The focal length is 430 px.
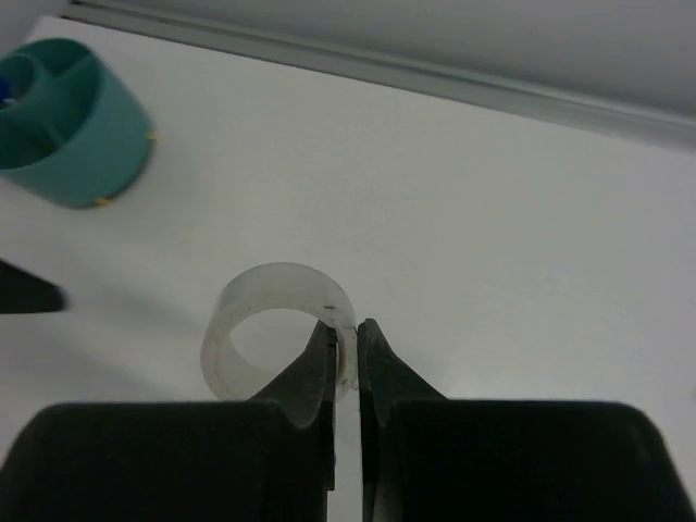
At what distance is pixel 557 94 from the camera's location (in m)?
0.438

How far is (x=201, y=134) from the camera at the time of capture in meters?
0.470

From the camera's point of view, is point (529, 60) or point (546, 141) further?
point (529, 60)

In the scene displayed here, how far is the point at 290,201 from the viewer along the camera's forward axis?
0.426m

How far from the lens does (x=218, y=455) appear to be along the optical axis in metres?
0.032

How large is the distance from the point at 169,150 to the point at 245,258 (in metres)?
0.165

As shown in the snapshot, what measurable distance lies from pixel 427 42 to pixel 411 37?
0.019 meters

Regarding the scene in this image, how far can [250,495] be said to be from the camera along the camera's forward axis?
0.109 ft

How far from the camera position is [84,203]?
0.439 m

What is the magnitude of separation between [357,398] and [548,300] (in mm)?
182

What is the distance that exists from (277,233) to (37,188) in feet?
0.753

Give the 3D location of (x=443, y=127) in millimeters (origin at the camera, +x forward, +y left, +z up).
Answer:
(430, -91, 137)

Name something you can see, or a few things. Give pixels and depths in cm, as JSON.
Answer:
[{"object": "round teal plastic tub", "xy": [69, 129], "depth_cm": 40.0}, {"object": "translucent white tape roll", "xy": [281, 327], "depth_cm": 38.8}, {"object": "white bench", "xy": [489, 218], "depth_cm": 39.2}]

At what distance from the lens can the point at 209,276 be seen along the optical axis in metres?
0.413

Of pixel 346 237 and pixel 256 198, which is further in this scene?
pixel 256 198

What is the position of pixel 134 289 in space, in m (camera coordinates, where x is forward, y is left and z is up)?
(0.420, 0.216, -0.026)

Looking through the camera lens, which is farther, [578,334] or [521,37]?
[521,37]

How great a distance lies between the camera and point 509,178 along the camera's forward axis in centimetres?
40.1
